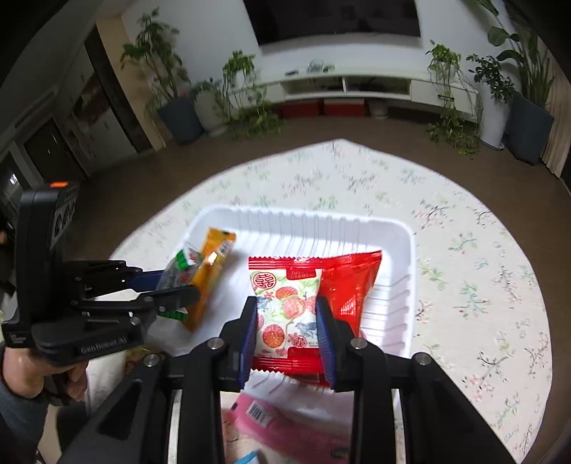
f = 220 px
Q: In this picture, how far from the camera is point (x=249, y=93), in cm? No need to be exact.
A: Depth: 148 cm.
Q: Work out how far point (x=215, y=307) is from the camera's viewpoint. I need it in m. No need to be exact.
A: Roughly 0.23 m from the viewpoint.
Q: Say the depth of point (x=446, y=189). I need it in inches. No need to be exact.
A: I'd say 10 in.
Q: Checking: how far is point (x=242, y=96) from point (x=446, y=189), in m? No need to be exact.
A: Looks like 1.86 m.
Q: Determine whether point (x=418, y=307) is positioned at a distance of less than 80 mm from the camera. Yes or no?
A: No.
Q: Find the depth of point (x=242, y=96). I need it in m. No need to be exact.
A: The camera is 1.53 m from point (x=242, y=96).
